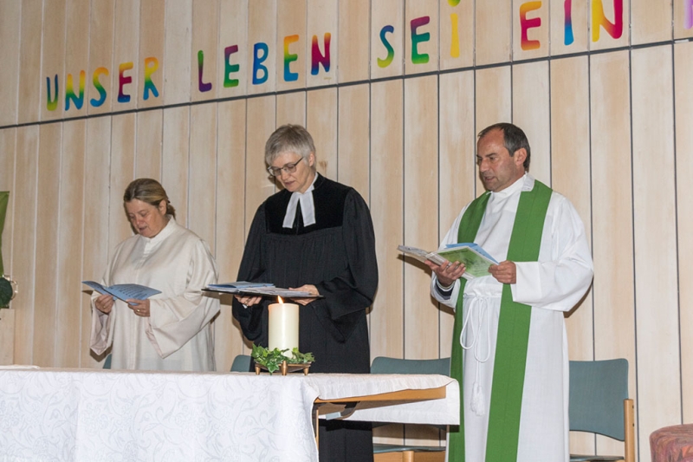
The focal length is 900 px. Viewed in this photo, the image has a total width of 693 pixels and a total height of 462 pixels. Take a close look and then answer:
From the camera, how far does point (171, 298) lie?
5422 millimetres

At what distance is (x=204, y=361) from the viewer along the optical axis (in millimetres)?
5617

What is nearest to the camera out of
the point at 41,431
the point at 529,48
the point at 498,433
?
the point at 41,431

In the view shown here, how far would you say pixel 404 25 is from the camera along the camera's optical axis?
5.70 meters

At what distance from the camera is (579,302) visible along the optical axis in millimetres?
5023

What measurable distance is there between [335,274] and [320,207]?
394 mm

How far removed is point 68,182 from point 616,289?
13.8ft

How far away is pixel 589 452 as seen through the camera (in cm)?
494

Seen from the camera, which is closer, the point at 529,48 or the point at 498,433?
the point at 498,433

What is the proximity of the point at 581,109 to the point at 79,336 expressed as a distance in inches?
158

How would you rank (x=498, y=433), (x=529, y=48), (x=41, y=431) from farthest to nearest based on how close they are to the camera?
(x=529, y=48) > (x=498, y=433) > (x=41, y=431)

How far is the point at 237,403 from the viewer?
2.72 meters

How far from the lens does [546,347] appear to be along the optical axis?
14.7 ft

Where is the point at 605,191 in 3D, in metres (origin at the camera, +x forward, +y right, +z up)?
(5.00, 1.44, 0.22)

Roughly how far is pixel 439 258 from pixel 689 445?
2543mm

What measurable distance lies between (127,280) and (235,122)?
138cm

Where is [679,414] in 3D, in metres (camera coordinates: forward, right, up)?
(4.70, 1.74, -0.96)

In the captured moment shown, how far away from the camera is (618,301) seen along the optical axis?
4906 mm

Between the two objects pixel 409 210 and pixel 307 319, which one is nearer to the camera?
pixel 307 319

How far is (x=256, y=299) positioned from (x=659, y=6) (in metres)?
2.77

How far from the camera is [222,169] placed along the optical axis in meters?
6.31

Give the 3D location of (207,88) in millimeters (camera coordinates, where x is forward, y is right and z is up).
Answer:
(6438, -996, 1018)
